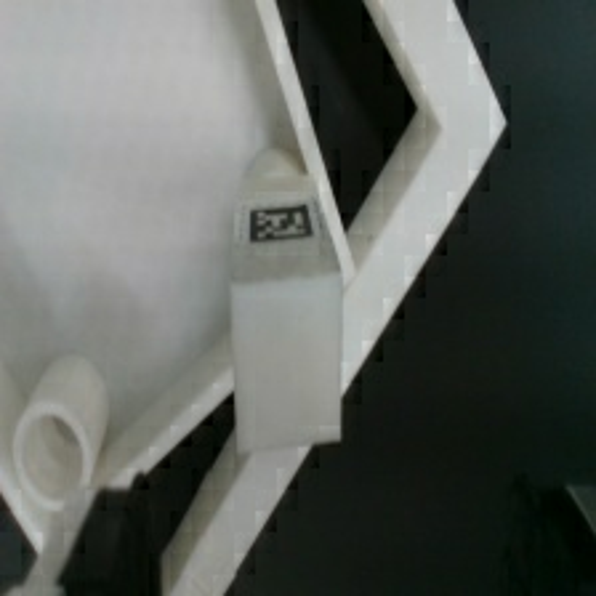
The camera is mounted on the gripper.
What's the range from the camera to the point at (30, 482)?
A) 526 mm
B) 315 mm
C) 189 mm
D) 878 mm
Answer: C)
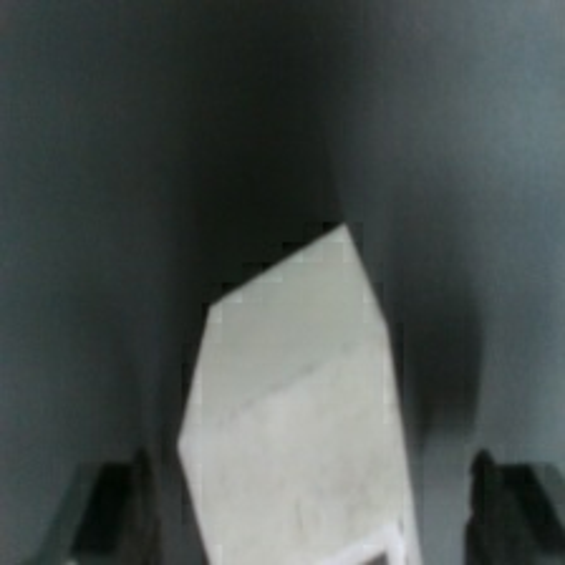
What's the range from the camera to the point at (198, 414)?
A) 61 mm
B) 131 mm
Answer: A)
